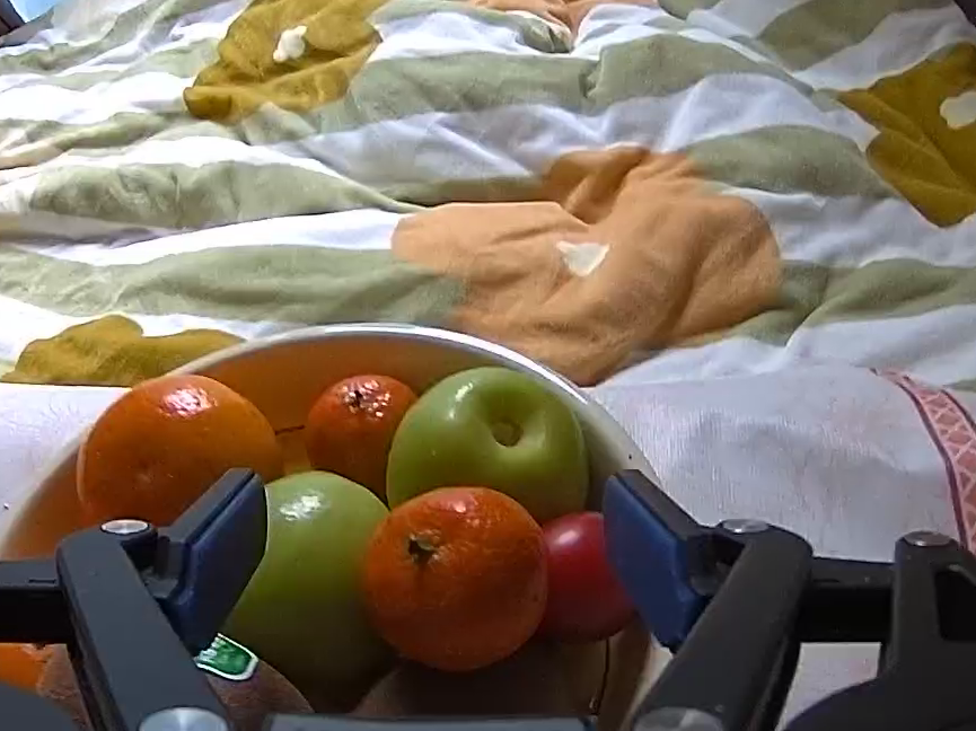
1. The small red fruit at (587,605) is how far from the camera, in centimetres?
17.7 cm
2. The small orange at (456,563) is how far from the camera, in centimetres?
15.9 cm
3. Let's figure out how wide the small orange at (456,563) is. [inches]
1.5 in
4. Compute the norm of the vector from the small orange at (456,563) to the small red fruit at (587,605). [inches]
1.5 in
